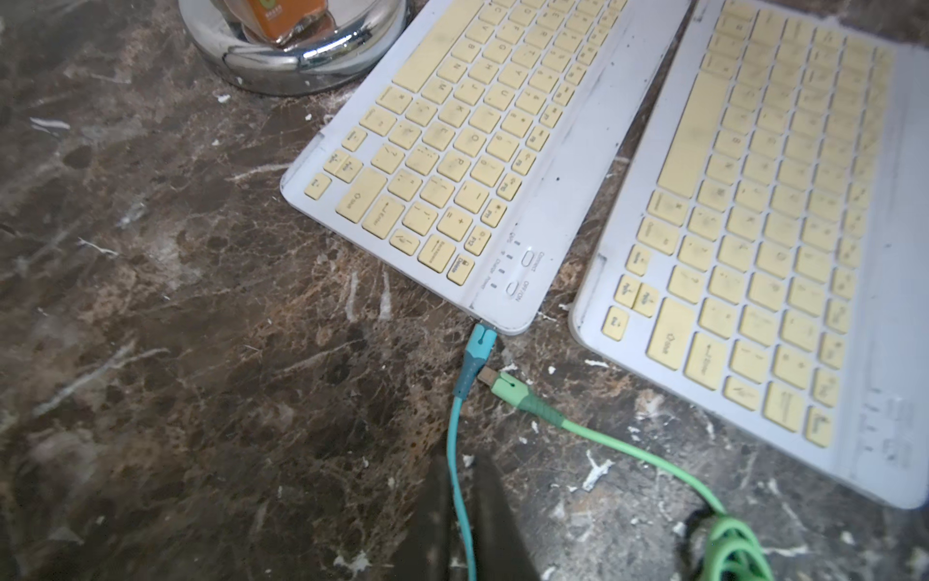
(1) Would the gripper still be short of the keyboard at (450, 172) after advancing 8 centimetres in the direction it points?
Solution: Yep.
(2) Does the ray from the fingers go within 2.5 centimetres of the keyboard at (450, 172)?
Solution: Nope.
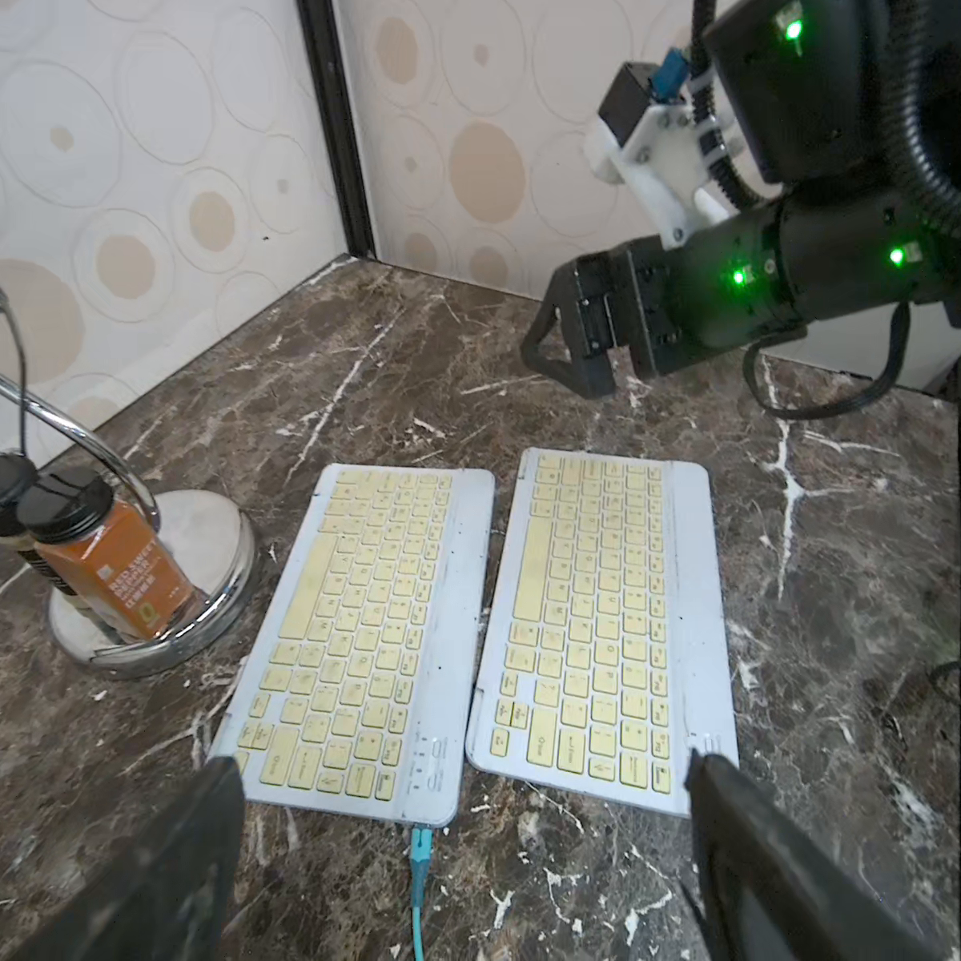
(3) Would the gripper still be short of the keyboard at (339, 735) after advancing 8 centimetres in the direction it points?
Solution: Yep.
